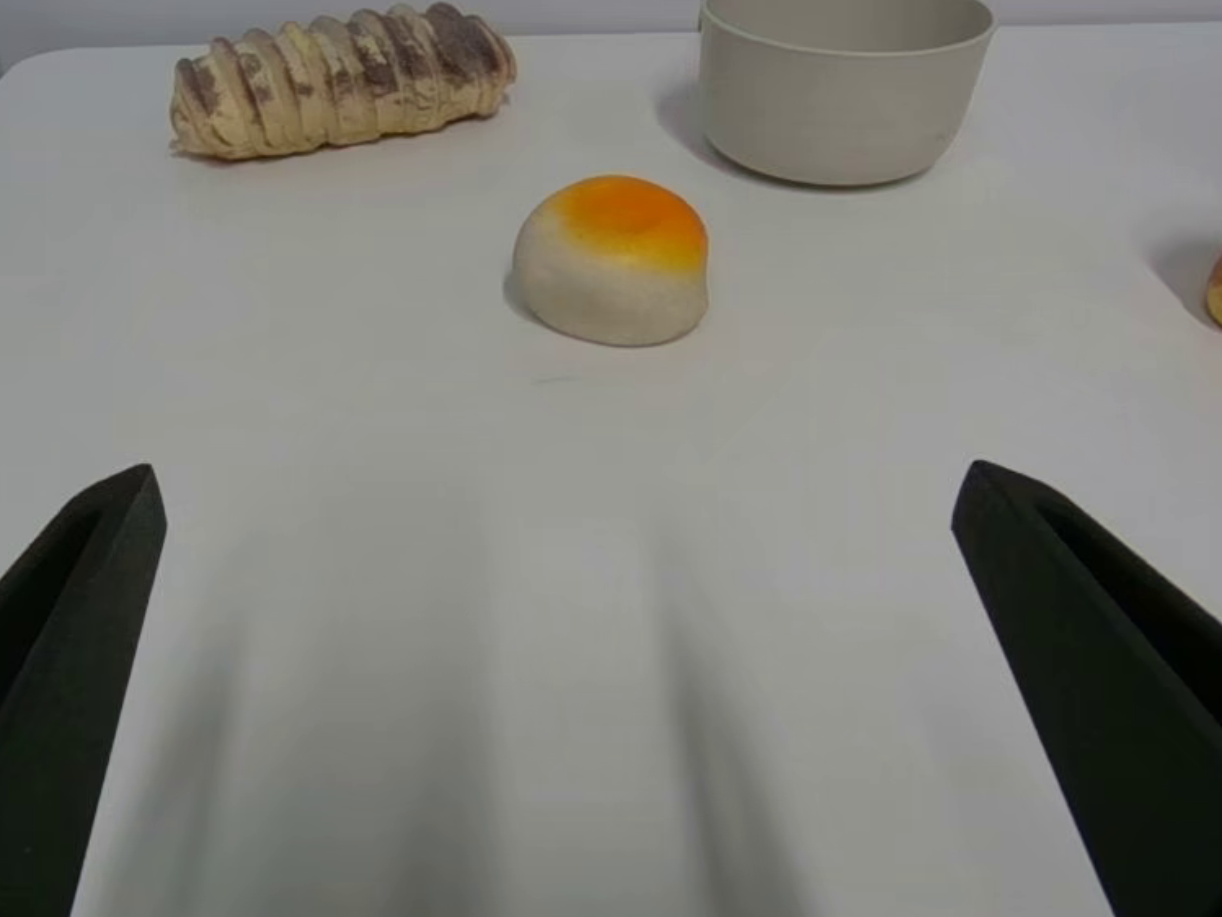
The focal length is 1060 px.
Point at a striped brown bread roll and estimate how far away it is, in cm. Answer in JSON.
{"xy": [336, 84], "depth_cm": 44.7}
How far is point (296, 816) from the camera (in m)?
0.211
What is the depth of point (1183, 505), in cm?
27.6
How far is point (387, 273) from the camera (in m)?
0.384
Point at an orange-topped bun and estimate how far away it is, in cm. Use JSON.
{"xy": [612, 247], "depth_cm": 32.0}
